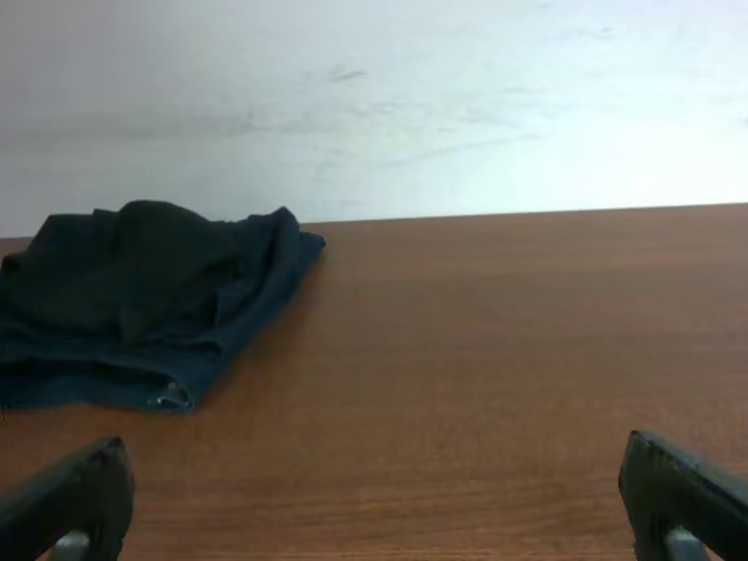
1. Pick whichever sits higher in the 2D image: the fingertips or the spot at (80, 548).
the fingertips
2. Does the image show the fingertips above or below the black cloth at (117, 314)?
below
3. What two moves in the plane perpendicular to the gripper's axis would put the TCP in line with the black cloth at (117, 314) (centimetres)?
left 19.7 centimeters, then down 11.6 centimeters
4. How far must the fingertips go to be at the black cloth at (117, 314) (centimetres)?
approx. 34.3 centimeters
